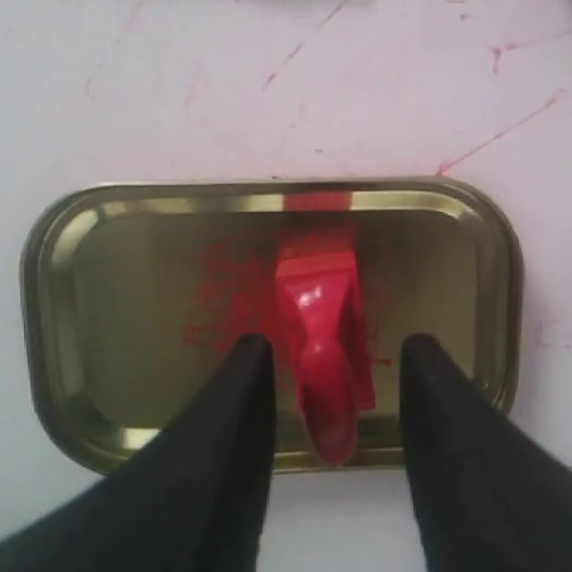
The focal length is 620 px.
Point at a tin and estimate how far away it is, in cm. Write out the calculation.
Position in the image: (146, 279)
Edge pixels: (25, 332), (519, 321)
Apparent size = √((519 - 25)² + (332 - 321)²) = 494 px
Actual size ≈ 14.1 cm
Depth = focal length × actual size / apparent size = 620 × 14.1 / 494 = 17.7 cm
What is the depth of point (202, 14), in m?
0.167
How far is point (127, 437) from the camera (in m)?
0.185
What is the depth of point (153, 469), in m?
0.076
